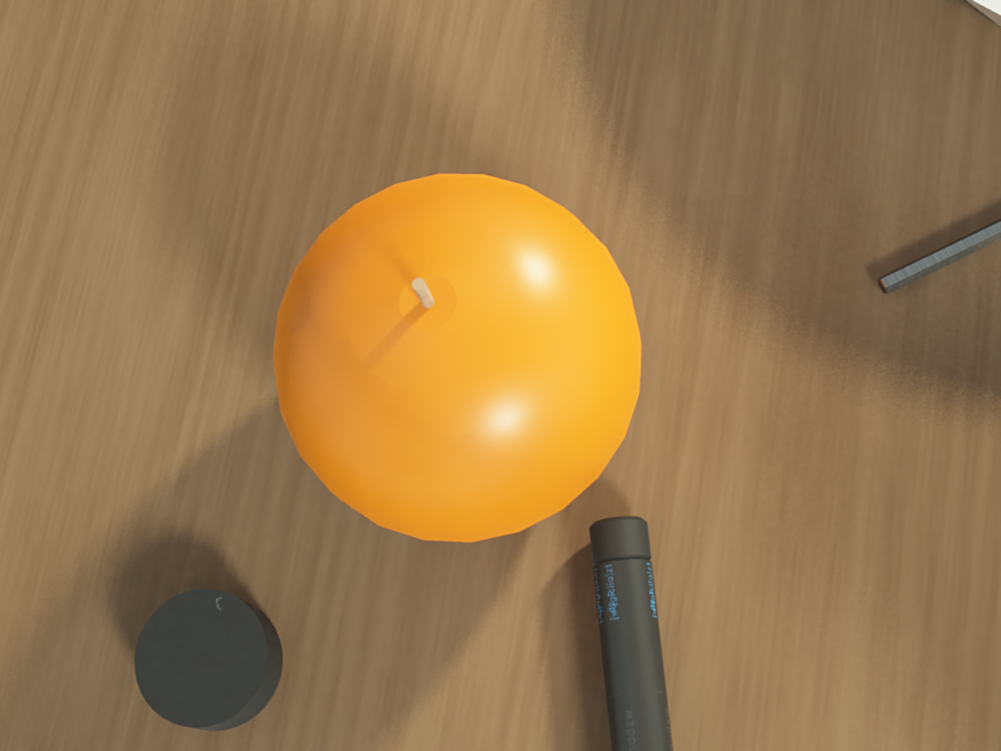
the cap at (208, 660) depth ... 0.342 m.
more distant of the spot at (484, 242) / the spot at (707, 285) ... The spot at (707, 285).
the spot at (506, 510) observed depth ... 0.307 m.
the spot at (706, 168)–the cap at (208, 660) distance ... 0.171 m.
camera depth of the spot at (546, 199) ... 0.320 m.
the spot at (269, 691) depth (from camera) ... 0.347 m.
the spot at (455, 158) depth ... 0.385 m.
